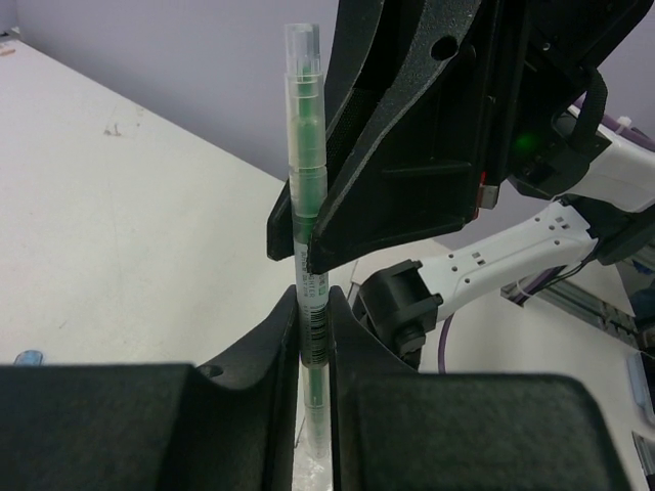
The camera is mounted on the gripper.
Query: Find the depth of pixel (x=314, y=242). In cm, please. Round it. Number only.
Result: 11
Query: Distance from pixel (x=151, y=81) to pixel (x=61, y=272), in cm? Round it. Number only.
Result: 42
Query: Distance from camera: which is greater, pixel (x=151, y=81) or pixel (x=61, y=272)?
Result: pixel (x=151, y=81)
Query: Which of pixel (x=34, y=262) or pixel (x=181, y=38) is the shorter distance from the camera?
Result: pixel (x=34, y=262)
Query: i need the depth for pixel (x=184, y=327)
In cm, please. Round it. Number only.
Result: 46
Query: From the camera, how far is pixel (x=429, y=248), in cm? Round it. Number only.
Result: 74
